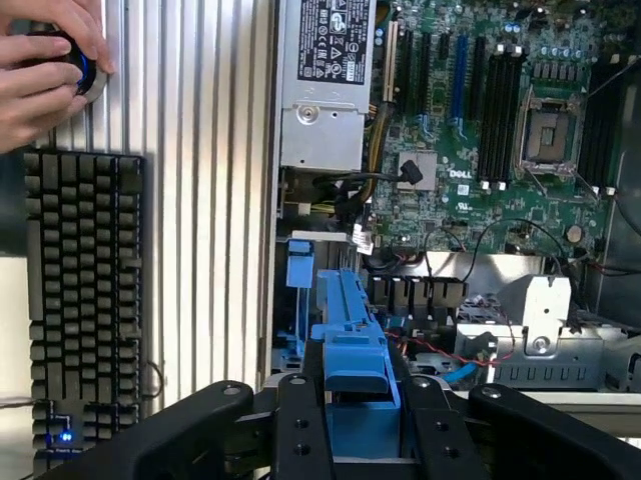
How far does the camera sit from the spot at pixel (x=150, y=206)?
469 mm.
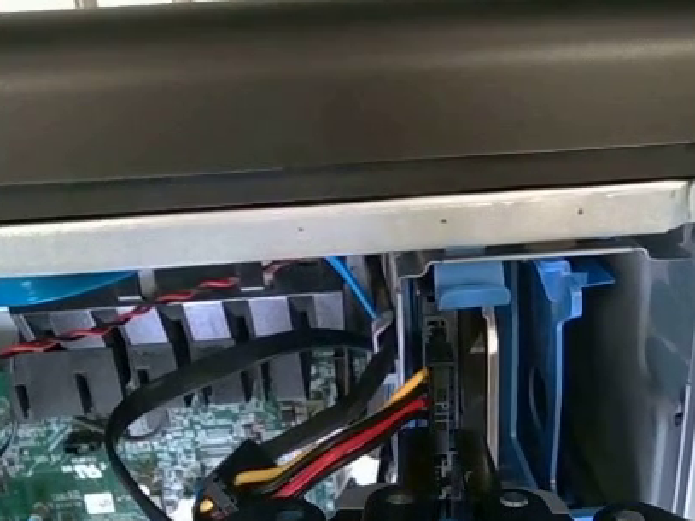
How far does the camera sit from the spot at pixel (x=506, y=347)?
201 mm.
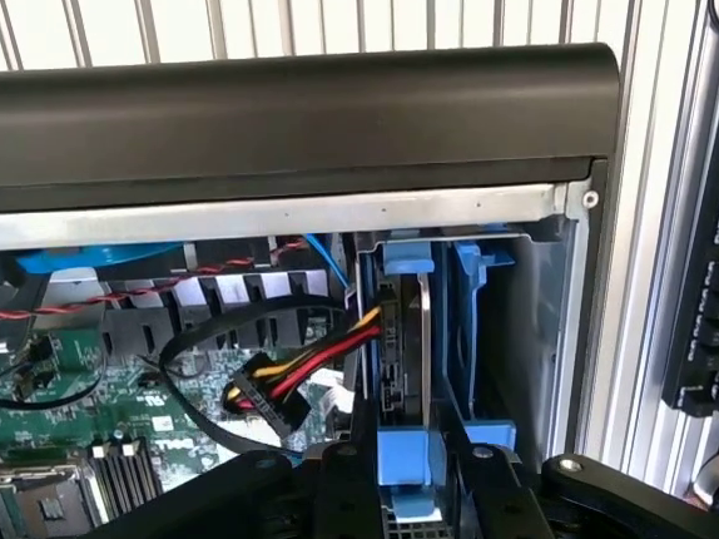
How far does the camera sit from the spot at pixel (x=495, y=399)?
236 mm.
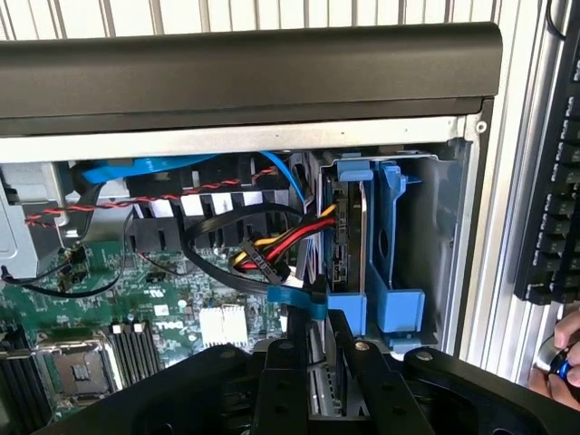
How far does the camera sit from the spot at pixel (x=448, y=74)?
146 mm.
